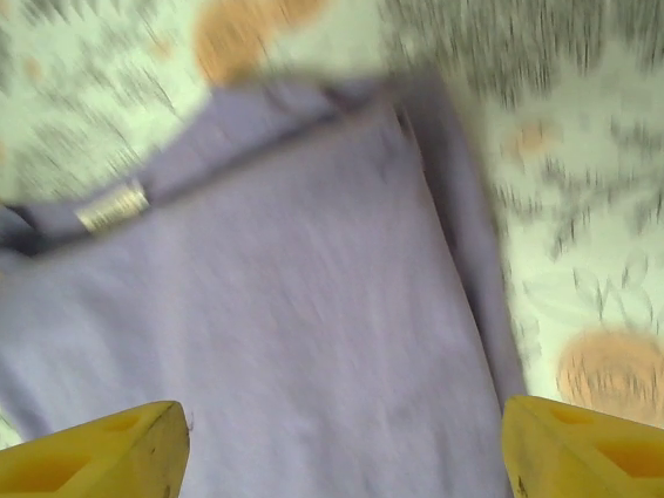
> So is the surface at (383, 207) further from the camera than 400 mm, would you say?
no
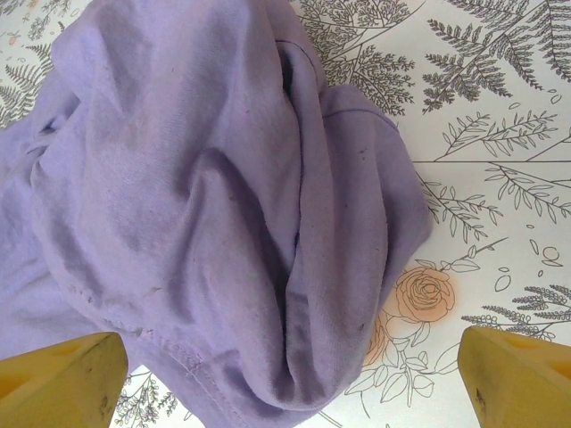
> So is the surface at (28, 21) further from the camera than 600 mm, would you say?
no
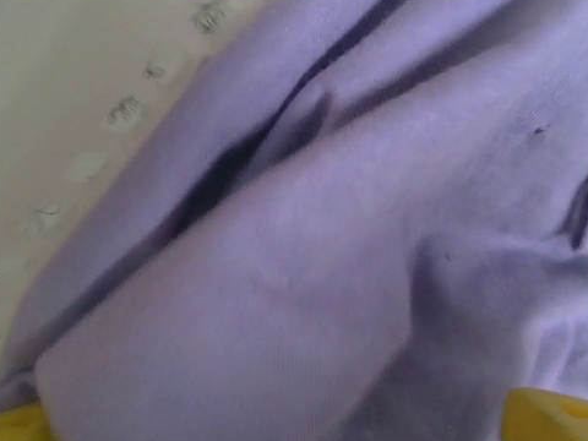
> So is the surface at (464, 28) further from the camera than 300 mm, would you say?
no
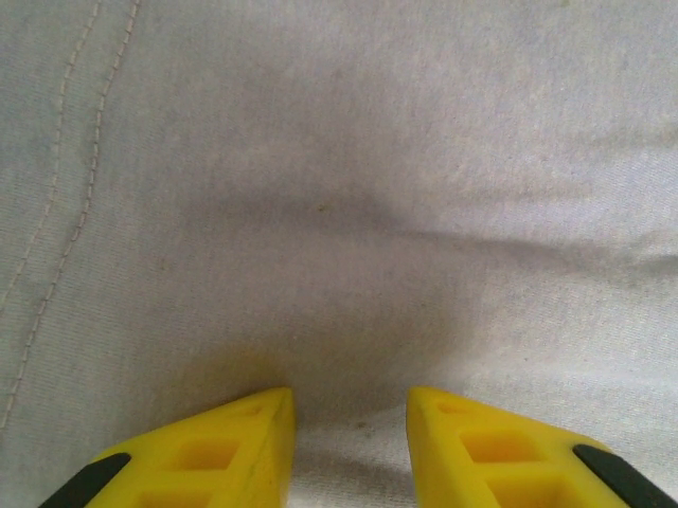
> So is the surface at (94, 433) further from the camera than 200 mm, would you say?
no
